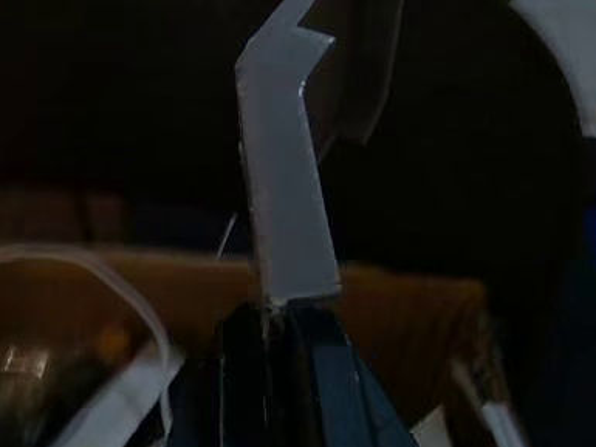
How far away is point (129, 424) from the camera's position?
0.330m

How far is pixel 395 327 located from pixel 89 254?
0.180 m

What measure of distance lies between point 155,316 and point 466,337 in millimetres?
172

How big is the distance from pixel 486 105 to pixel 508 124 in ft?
0.049

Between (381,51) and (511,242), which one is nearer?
(381,51)

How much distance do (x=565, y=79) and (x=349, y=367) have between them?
0.301 meters

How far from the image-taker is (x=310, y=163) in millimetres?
111

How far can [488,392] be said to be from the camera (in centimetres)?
31.0

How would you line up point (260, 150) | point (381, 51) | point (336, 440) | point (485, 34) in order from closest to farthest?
point (336, 440), point (260, 150), point (381, 51), point (485, 34)

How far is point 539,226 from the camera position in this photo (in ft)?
1.158

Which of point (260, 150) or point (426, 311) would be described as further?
point (426, 311)

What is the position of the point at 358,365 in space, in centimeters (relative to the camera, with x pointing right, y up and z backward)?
(0.8, -1.9, -8.3)

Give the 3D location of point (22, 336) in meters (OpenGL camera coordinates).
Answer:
(-0.170, -0.070, -0.371)

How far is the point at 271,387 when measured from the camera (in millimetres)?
86

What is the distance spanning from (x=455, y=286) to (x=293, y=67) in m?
0.251

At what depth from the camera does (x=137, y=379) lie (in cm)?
35.4

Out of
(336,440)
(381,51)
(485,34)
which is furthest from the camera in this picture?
(485,34)

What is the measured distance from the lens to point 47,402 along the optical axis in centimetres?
36.2

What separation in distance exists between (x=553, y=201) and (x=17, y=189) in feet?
1.092

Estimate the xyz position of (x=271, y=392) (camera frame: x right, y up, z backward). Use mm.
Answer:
(-4, -23, -86)

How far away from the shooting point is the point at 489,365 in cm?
31.8

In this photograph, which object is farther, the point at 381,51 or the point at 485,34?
the point at 485,34

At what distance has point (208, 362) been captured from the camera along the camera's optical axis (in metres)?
0.091
